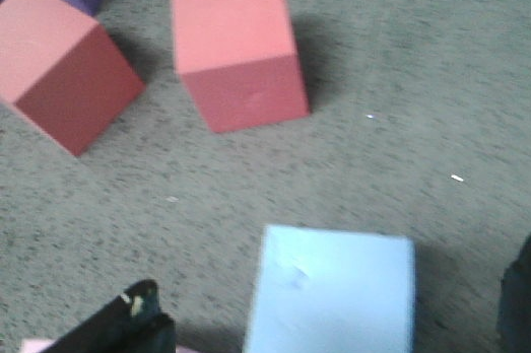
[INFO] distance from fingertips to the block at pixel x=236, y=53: 6.8 in
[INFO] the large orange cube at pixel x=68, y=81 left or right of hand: left
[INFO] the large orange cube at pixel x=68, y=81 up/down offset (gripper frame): 0.9 in up
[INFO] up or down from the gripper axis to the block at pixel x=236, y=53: up
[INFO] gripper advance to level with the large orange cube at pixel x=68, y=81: 6.8 in
